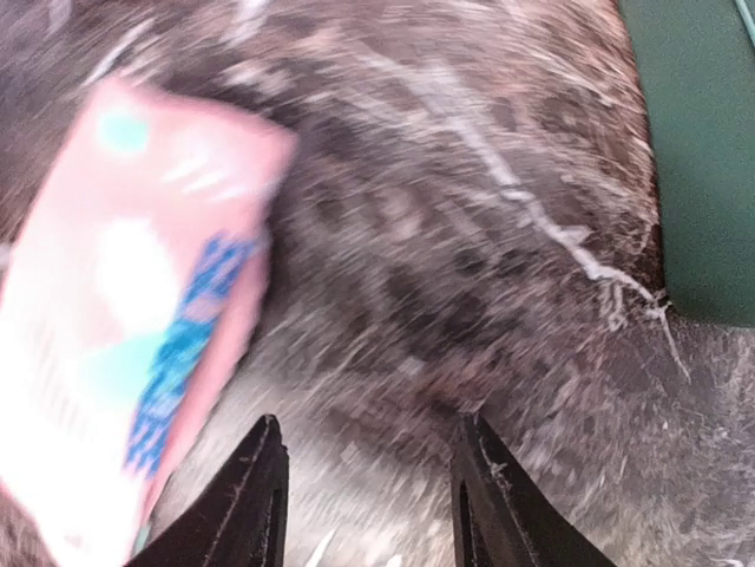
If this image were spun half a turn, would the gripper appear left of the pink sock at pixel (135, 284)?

Yes

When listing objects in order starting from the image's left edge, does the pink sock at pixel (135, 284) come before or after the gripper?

Before

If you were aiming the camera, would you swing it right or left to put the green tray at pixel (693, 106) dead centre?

Right

